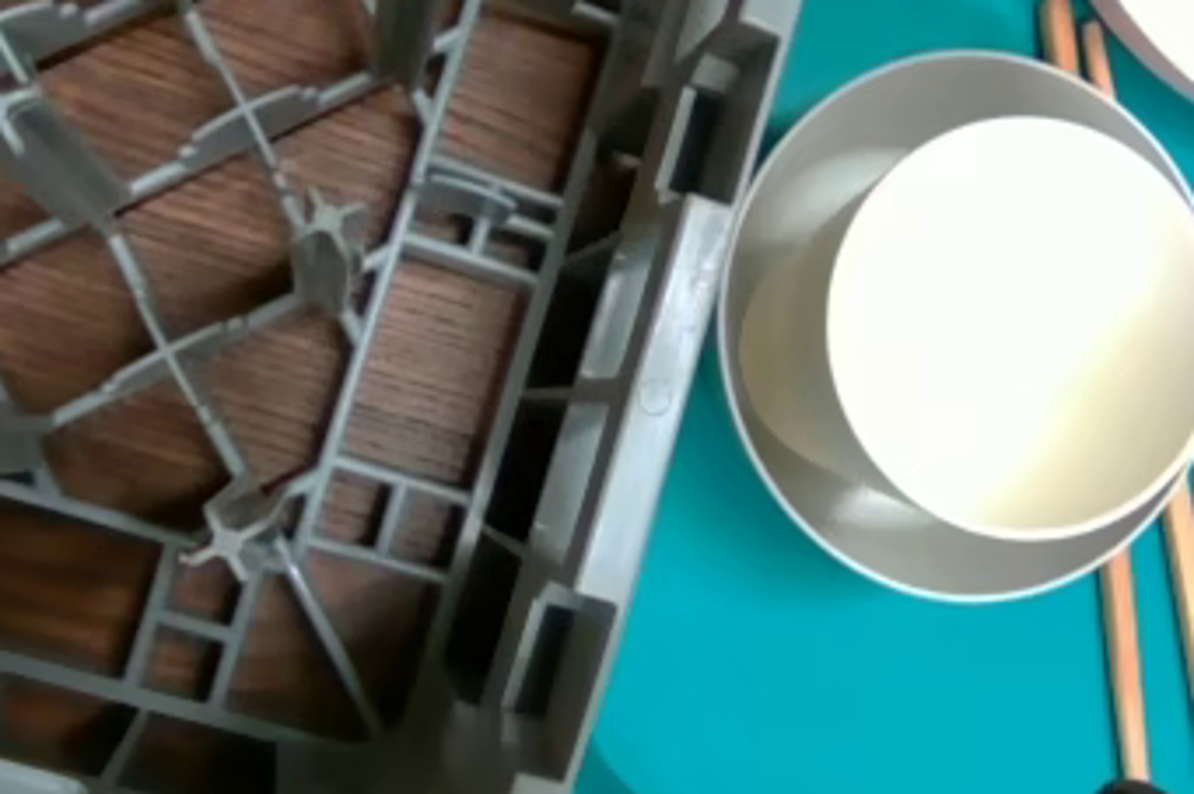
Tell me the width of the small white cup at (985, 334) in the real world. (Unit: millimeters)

Around 79mm, I'd say.

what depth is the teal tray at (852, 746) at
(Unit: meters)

I'd say 0.291m.

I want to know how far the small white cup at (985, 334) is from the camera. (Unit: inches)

The depth is 8.1in.

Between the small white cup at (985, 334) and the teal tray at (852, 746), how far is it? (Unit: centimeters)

13.1cm

